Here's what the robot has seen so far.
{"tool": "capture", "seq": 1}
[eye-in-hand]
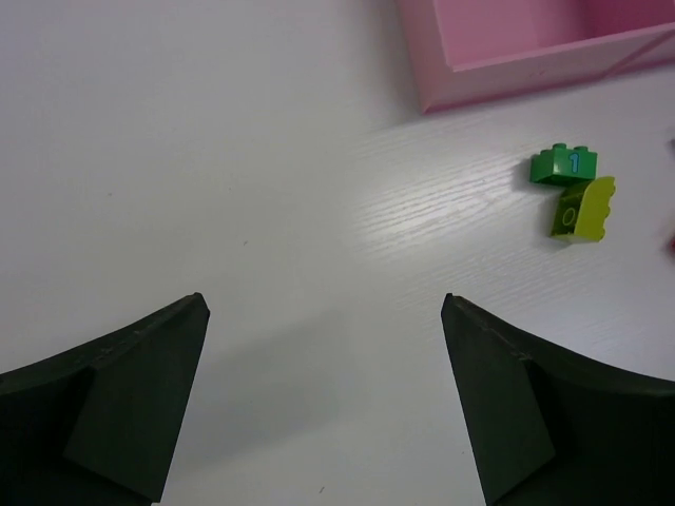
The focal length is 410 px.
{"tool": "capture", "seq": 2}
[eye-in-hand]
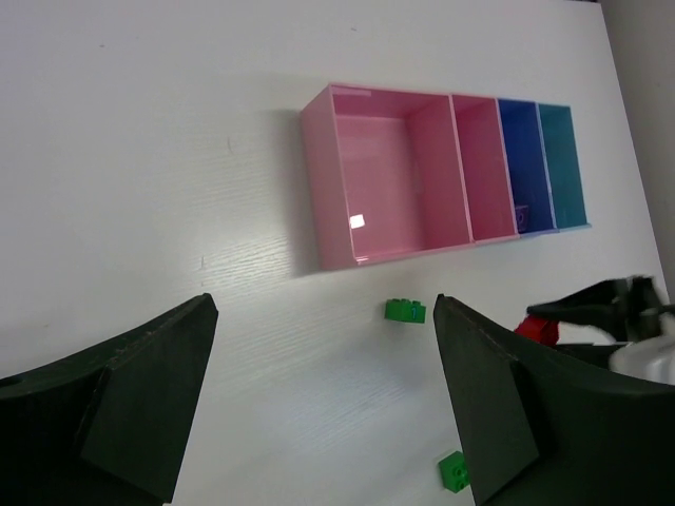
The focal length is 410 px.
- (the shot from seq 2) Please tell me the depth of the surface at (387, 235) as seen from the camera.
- 0.470 m
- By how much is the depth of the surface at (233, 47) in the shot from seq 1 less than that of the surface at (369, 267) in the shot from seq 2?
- 0.153 m
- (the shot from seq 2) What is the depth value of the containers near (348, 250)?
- 0.373 m
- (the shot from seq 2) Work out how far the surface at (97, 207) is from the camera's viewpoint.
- 0.333 m
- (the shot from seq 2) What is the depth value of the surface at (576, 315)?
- 0.332 m
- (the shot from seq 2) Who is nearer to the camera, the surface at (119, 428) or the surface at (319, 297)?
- The surface at (119, 428)
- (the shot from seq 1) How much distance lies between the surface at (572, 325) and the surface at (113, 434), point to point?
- 0.317 m
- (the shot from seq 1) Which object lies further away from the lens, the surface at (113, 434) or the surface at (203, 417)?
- The surface at (203, 417)
